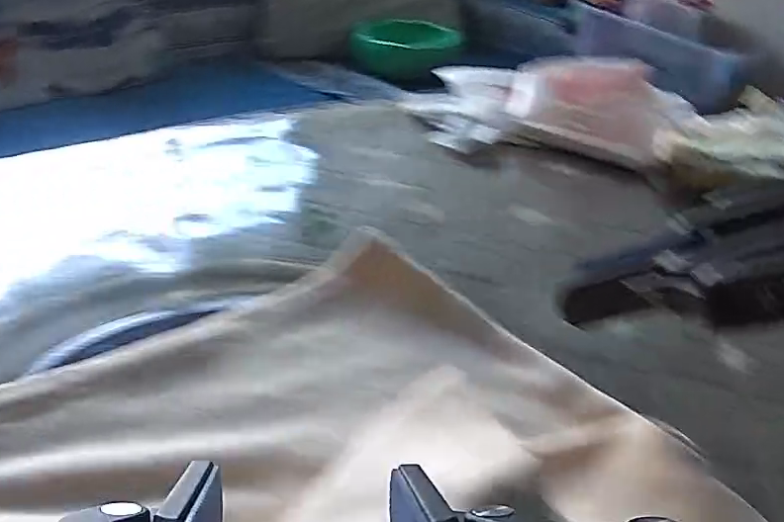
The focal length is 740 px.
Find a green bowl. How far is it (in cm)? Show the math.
Position in the image: (392, 50)
Opposite edges: (350, 50), (459, 50)
Apparent size = 459 - 350 = 109 px
True size: about 26.4 cm
Distance = focal length * true size / apparent size = 740 * 26.4 / 109 = 179.2 cm
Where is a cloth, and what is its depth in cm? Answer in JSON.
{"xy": [359, 372], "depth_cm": 31.1}
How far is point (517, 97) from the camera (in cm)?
57.2
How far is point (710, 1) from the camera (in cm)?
155.4
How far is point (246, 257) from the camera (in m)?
0.385
